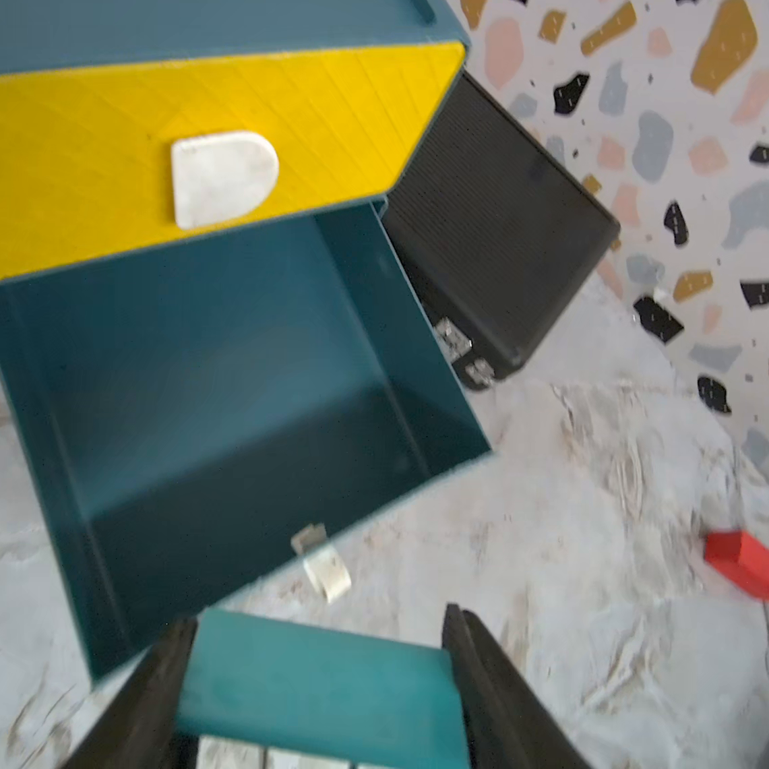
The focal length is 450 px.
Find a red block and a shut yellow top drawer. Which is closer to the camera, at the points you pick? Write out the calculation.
Red block: pixel (751, 565), depth ≈ 36.7 cm
Shut yellow top drawer: pixel (104, 156), depth ≈ 13.2 cm
Depths: 13.2 < 36.7
Answer: shut yellow top drawer
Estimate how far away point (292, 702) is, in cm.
7.6
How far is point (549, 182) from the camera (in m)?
0.40
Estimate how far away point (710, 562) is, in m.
0.39
